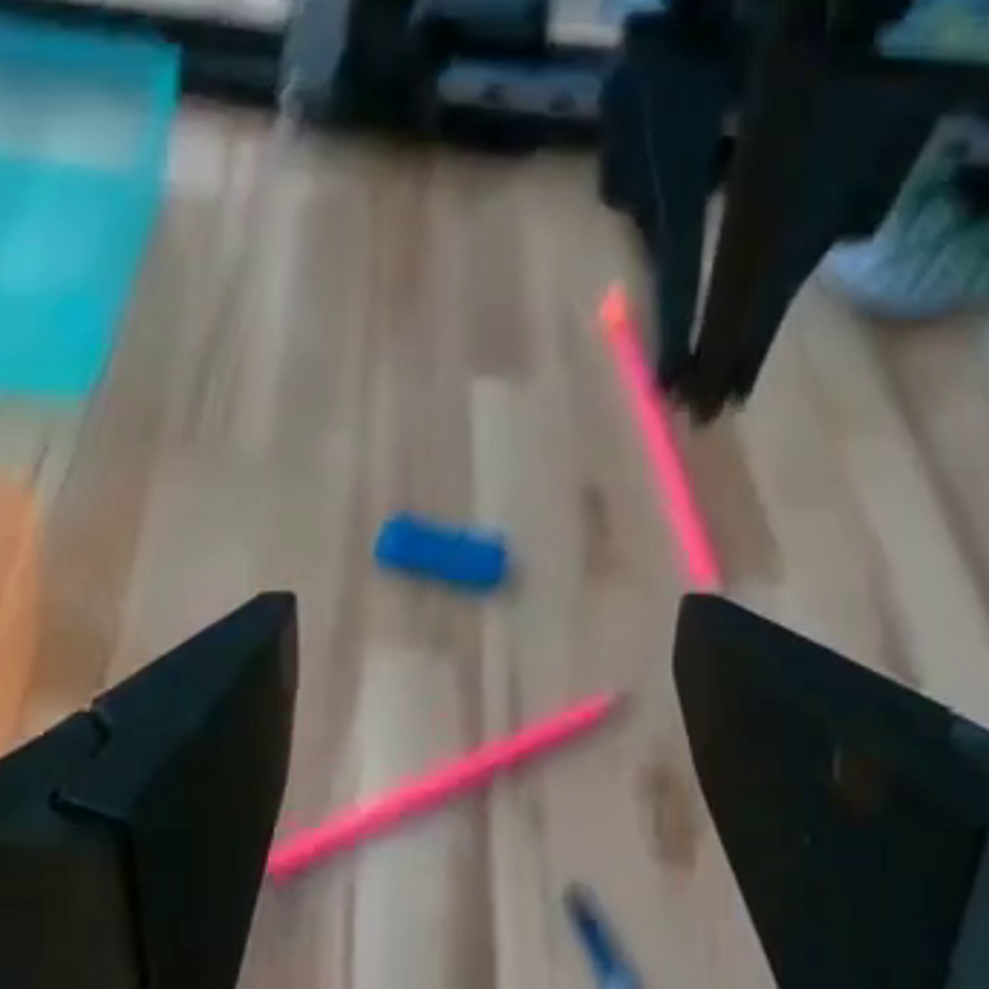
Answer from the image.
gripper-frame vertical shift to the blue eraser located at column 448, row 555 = 9.6cm down
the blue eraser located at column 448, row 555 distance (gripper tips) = 25.1cm
